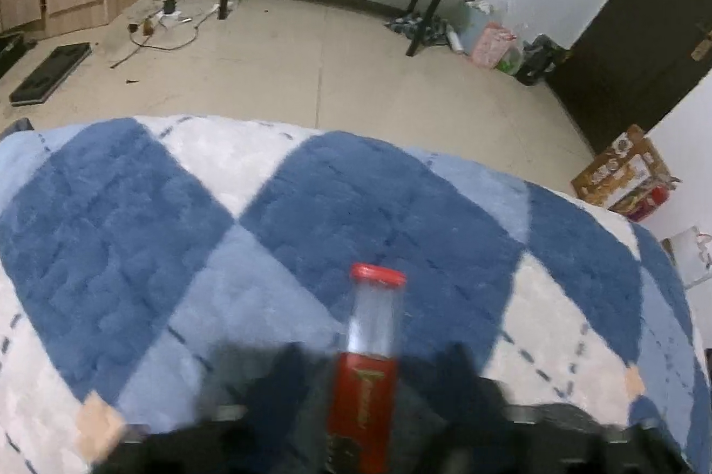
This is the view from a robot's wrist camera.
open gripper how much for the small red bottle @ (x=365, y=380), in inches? 0.9 inches
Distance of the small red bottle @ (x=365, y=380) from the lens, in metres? 0.111 metres
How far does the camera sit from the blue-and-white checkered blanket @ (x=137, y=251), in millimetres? 108 millimetres
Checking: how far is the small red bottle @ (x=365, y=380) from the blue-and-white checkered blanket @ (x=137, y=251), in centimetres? 10.2 centimetres
